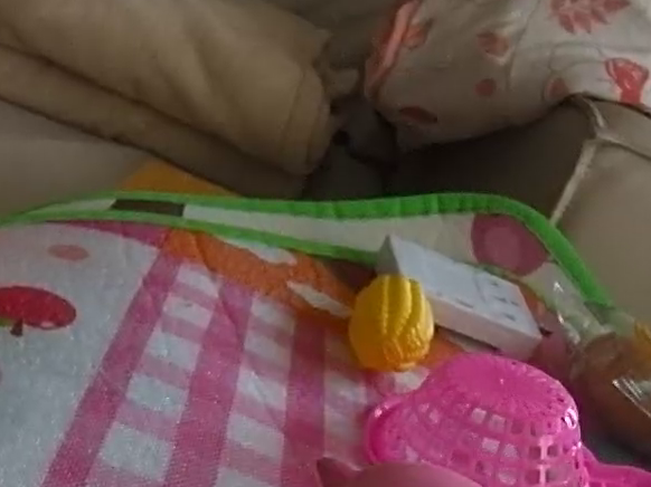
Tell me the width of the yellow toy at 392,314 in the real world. 0.032 metres
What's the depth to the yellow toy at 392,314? 0.307 metres
